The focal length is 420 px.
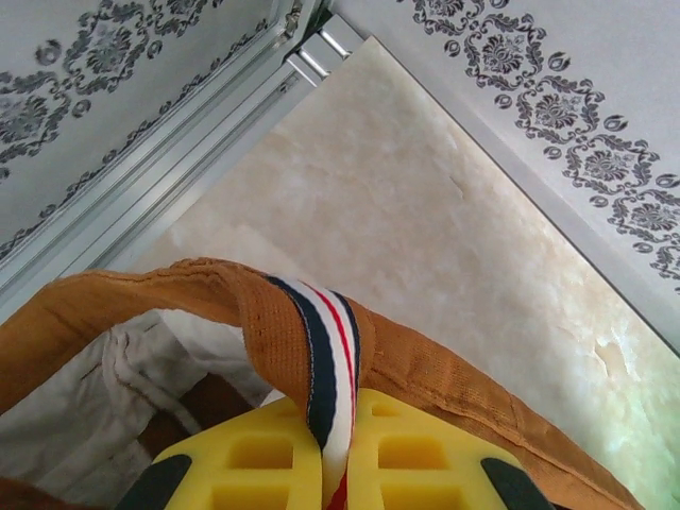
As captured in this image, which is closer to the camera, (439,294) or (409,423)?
(409,423)

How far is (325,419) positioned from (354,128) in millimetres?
307

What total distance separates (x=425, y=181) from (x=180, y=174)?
19.8cm

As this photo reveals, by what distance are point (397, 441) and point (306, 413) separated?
0.054 ft

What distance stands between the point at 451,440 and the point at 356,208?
275 millimetres

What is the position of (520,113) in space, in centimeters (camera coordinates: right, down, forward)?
(15.1, -11.8, 33.6)

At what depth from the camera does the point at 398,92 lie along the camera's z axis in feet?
1.180

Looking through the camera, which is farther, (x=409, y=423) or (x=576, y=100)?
(x=576, y=100)

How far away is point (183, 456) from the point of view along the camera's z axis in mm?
63

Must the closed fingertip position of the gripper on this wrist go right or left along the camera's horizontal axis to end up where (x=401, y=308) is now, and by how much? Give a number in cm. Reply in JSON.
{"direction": "right", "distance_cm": 5.4}

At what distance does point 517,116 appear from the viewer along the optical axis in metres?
0.339

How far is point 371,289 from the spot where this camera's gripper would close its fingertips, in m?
0.238

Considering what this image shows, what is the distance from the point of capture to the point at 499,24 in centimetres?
29.0

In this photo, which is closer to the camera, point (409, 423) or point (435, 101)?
point (409, 423)

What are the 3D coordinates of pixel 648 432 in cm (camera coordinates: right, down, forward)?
(30.0, 16.6, 39.3)

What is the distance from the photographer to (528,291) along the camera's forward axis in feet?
1.224

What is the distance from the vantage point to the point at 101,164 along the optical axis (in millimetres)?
316

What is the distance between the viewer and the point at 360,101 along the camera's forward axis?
1.142ft

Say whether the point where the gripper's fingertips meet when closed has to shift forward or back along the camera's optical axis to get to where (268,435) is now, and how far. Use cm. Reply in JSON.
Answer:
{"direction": "back", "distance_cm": 2.2}

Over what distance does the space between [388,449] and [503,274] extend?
1.078 feet

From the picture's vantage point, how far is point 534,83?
1.008ft

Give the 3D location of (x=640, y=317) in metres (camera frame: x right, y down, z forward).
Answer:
(0.311, 0.059, 0.418)

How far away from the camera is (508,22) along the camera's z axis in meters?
0.285

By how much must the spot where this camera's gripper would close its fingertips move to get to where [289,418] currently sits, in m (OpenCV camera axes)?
(-0.009, -0.005, -0.017)

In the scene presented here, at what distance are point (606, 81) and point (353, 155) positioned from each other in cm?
18.1
